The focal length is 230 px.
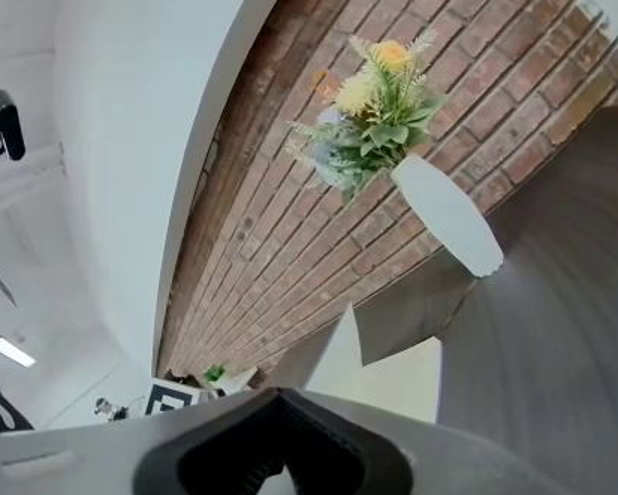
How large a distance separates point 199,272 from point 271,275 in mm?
440

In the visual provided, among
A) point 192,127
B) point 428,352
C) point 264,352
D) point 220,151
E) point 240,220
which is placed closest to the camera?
point 428,352

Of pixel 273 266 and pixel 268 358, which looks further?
pixel 268 358

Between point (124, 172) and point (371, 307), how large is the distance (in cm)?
104.2

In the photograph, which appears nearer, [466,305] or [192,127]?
[466,305]

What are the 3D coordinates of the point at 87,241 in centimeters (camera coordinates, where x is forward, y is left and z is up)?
(144.2, 190.2, 13.1)

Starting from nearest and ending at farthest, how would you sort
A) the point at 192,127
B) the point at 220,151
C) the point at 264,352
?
the point at 192,127
the point at 220,151
the point at 264,352

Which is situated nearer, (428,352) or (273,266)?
(428,352)

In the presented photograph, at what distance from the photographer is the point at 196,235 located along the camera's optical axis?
0.898 meters

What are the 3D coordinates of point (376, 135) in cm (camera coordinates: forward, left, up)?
(26.0, -8.1, 13.4)

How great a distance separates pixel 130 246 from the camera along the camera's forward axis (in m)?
0.978

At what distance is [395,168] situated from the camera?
0.314m

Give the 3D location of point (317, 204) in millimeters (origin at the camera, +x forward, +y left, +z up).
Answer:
(617, -25, 118)

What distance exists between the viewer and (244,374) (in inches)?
45.26

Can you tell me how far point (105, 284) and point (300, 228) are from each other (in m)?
2.230

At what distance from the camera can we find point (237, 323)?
103.4cm

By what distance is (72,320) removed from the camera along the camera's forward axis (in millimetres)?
2477

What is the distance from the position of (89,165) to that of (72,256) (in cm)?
207.7

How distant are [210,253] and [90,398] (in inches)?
183.34

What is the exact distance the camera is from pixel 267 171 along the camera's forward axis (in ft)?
2.102

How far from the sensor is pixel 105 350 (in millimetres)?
2971

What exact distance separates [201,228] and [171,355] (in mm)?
1876

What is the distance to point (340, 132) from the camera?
0.301 m
